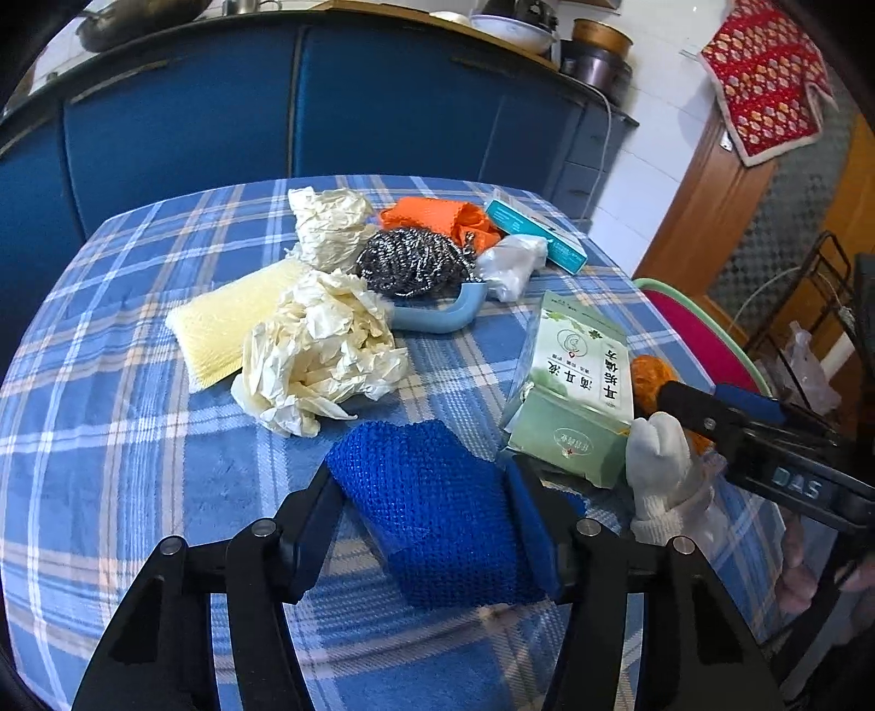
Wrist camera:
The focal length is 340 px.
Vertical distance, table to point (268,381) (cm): 3.3
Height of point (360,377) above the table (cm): 2.5
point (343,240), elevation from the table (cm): 3.5
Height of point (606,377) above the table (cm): 2.5
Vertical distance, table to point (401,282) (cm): 2.1
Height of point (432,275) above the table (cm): 2.6
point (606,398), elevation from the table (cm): 2.4
